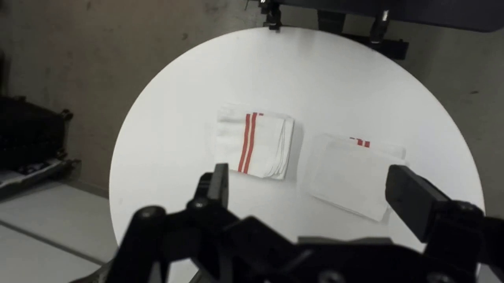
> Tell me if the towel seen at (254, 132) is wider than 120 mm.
yes
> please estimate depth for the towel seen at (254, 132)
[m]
0.672
